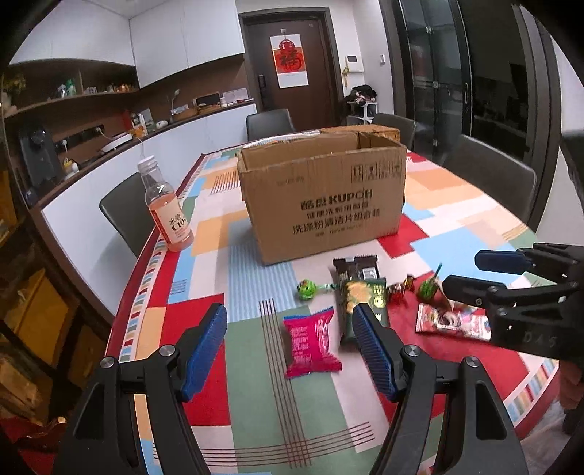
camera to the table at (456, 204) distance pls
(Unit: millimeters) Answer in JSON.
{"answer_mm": 398}
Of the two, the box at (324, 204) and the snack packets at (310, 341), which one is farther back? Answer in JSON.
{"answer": "box"}
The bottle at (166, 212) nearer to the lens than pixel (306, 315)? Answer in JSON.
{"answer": false}
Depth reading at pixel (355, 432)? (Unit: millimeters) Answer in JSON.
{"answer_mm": 148}
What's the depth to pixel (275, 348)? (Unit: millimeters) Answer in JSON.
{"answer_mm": 236}
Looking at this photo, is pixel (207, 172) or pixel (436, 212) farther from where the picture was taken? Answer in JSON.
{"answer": "pixel (207, 172)"}
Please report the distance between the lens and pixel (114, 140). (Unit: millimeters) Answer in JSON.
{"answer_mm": 1179}
